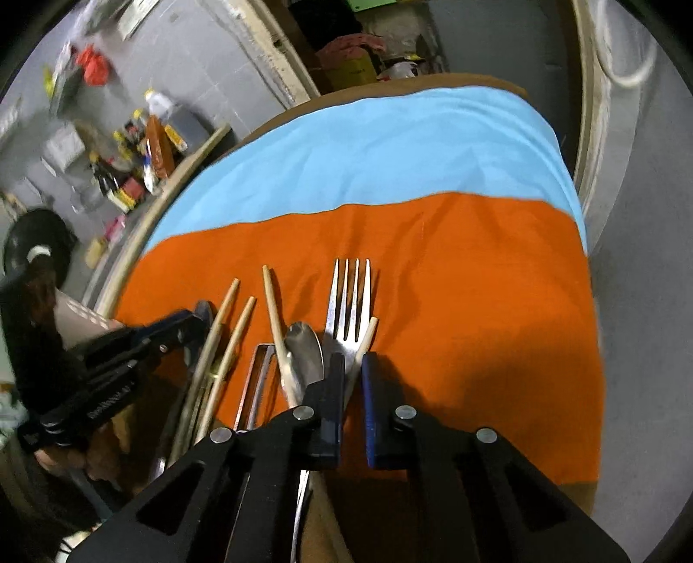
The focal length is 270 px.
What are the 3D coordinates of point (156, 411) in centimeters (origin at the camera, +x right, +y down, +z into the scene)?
(-15.9, 9.9, 16.2)

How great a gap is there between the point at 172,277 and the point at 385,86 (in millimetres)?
312

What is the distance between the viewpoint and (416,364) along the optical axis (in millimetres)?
115

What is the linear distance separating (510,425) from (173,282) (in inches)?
11.46

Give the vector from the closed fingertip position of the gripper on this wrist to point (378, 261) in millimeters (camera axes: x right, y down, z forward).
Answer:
(16, -53, 19)

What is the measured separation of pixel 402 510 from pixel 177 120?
814 millimetres

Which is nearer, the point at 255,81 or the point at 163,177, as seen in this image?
the point at 255,81

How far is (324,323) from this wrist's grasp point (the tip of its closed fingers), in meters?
0.03

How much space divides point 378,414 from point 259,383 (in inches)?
3.31

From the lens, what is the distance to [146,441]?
151 millimetres

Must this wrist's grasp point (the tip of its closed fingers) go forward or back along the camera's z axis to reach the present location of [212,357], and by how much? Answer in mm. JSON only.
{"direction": "forward", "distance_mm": 31}

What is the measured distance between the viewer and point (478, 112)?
0.17m

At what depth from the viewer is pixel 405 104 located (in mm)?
198

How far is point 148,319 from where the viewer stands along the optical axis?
0.23 m

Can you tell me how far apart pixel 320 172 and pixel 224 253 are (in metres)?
0.11

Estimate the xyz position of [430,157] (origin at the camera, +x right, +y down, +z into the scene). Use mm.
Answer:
(58, -95, 165)

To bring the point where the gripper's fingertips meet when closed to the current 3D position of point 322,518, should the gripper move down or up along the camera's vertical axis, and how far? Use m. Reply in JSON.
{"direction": "down", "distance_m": 0.064}

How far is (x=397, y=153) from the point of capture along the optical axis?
17.8 cm

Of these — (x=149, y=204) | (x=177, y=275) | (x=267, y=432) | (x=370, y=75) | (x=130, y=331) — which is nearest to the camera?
(x=267, y=432)

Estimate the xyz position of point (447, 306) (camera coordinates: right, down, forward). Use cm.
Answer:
(4.8, 0.7, 12.1)

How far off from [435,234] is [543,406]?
10.5 cm

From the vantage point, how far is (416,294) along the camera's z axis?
5.15 inches

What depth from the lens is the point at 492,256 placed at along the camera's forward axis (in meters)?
0.12

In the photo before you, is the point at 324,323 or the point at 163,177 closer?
the point at 324,323

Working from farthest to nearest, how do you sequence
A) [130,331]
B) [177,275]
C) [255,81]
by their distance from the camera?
[255,81]
[177,275]
[130,331]

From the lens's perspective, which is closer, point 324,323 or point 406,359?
point 406,359

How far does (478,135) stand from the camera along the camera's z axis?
6.21 inches
